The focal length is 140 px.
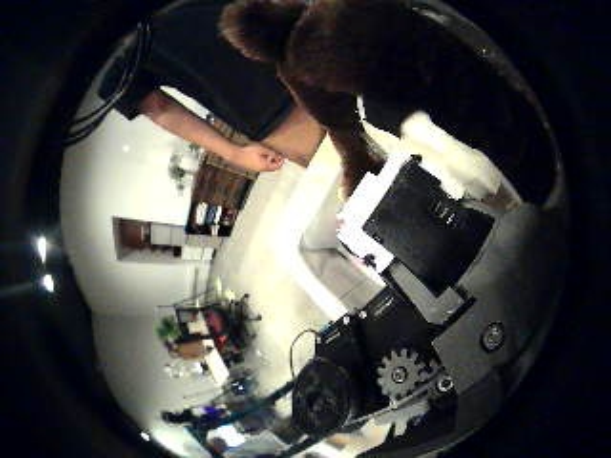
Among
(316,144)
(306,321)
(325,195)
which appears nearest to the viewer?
(325,195)

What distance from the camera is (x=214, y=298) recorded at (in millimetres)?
2806

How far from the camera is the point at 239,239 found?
2288mm

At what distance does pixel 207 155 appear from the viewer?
1.510 meters

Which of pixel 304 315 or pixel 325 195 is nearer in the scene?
pixel 325 195

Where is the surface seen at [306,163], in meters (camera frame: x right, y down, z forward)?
(0.008, -0.247, 0.543)

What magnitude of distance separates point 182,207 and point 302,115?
2412mm

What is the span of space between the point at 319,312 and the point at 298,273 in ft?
3.385

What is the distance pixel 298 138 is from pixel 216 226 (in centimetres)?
236.4

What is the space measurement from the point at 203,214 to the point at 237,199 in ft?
1.933

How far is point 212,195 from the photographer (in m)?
1.865

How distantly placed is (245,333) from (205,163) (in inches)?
105.61

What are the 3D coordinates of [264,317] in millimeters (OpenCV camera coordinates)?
(-537, 1244, 1700)

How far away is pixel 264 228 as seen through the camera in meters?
1.879

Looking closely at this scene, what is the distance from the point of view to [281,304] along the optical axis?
60.26 inches

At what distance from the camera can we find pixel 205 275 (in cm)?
297.0

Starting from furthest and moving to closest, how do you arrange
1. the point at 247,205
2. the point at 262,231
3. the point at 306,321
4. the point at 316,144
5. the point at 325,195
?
the point at 247,205 > the point at 262,231 > the point at 306,321 > the point at 316,144 > the point at 325,195

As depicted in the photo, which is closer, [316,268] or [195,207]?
[316,268]

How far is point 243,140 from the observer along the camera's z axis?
1.456 meters

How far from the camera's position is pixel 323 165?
429 millimetres

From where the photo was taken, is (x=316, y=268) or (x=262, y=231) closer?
(x=316, y=268)

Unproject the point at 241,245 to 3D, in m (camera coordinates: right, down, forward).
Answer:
(-1.020, 0.320, 2.221)

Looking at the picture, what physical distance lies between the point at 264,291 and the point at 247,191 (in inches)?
61.34
